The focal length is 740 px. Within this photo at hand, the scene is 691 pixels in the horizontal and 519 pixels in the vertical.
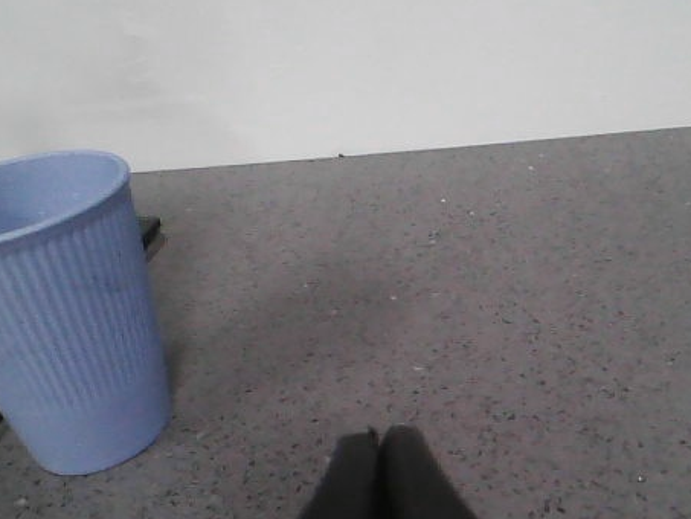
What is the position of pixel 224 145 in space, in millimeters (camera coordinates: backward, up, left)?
(-579, 86, 91)

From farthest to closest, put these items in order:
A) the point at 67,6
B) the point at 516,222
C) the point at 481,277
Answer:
the point at 67,6
the point at 516,222
the point at 481,277

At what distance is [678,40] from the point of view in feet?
1.593

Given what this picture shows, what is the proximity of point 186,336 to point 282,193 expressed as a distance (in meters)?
0.169

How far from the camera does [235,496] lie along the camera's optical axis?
0.889 feet

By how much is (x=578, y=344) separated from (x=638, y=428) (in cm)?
5.7

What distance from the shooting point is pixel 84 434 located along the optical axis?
0.282 m

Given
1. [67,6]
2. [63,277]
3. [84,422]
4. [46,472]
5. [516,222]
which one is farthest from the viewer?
[67,6]

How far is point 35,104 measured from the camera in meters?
0.589

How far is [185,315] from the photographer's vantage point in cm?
39.5

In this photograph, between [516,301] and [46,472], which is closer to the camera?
[46,472]

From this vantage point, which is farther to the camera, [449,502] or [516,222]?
[516,222]

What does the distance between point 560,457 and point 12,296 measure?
0.629 feet

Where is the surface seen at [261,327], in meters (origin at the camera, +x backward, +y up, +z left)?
(-0.372, -0.034, 0.042)

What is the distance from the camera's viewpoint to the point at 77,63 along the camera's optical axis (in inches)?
22.33

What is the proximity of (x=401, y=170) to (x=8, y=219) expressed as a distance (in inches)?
10.97

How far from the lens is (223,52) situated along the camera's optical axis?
0.546 metres

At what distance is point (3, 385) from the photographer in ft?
0.879

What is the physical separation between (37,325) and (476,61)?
0.362 metres

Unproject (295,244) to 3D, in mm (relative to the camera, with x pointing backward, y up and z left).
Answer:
(-451, 9, 30)

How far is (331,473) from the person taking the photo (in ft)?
0.317

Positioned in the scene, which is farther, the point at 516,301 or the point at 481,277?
the point at 481,277

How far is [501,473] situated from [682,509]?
59 mm
